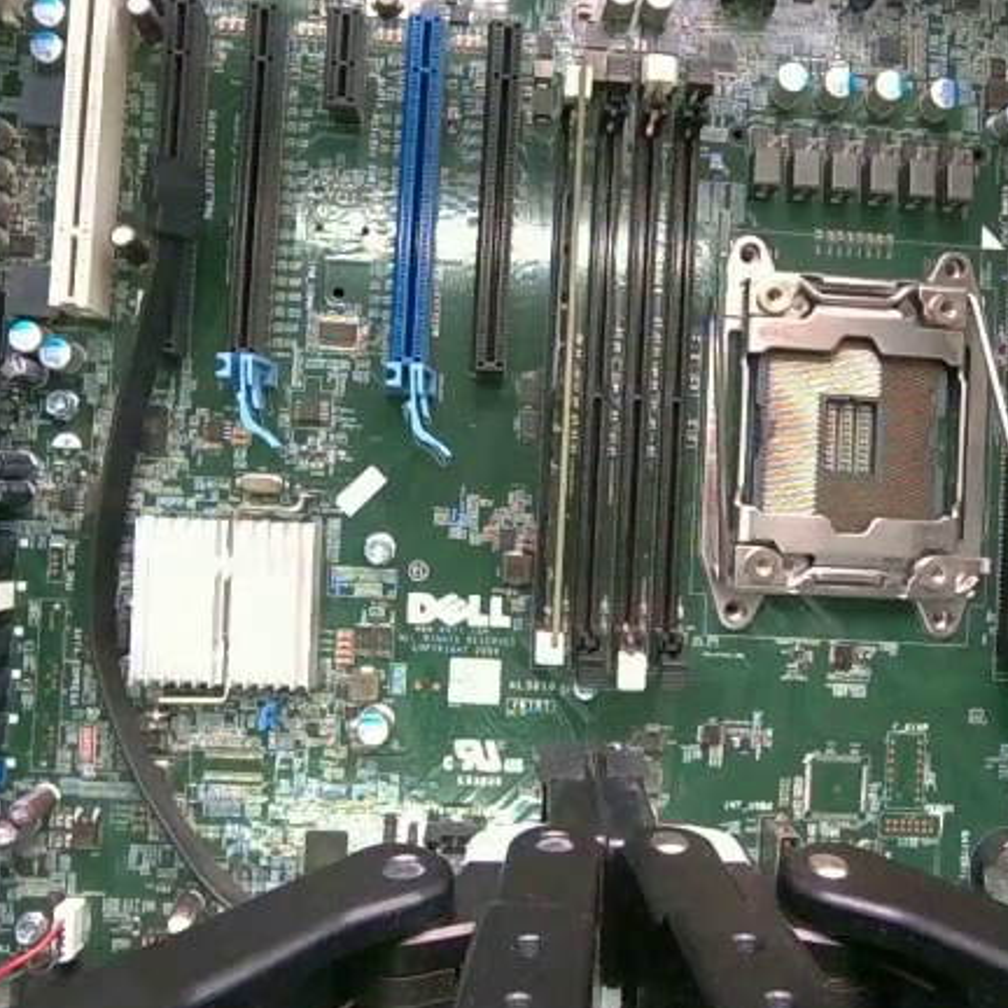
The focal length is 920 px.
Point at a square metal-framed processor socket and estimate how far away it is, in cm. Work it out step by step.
Location: (845, 437)
Edges: (843, 595), (853, 278)
Apparent span = sqrt((853 - 843)**2 + (595 - 278)**2) = 317 px
Actual span ~ 8.3 cm
Distance = focal length * actual span / apparent span = 920 * 8.3 / 317 = 24.1 cm
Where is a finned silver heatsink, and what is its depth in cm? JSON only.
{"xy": [225, 603], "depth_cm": 22.7}
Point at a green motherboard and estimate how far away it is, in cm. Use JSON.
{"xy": [502, 551], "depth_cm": 23.9}
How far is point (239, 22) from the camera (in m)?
0.238
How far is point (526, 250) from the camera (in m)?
0.240
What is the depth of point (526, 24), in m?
0.242
